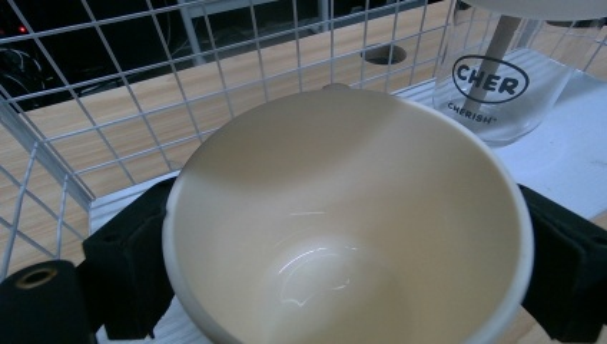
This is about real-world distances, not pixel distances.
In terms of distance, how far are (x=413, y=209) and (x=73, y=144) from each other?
0.28 meters

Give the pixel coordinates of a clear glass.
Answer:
[501, 86]

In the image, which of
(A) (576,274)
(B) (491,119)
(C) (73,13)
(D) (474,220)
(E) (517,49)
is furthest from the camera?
(C) (73,13)

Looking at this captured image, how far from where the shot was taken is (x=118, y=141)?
25.6 centimetres

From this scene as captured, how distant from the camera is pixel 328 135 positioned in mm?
101

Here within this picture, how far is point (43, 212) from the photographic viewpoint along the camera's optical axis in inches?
8.27

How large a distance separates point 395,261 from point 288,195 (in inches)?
1.73

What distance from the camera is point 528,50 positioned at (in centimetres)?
15.6

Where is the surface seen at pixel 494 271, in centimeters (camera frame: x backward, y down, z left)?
(-6.9, 2.2, -4.2)

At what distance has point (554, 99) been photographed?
0.18 m

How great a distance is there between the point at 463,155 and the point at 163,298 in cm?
8.6

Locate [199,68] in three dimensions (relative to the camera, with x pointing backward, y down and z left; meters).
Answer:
(-0.326, -0.109, 0.109)

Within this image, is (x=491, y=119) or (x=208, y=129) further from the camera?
(x=208, y=129)

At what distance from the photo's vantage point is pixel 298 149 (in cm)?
10.1

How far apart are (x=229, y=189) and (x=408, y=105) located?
2.31 inches

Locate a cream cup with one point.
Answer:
(358, 178)

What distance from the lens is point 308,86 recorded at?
29.2 centimetres

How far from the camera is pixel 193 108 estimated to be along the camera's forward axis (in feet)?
0.92

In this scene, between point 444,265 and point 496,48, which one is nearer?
point 444,265
